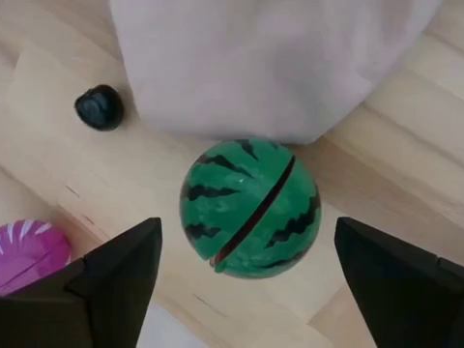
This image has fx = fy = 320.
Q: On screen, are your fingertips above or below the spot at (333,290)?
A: above
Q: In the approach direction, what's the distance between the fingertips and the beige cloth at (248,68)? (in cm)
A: 5.6
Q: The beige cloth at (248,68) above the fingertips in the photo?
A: yes
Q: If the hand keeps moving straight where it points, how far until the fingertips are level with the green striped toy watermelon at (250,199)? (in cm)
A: 1.6
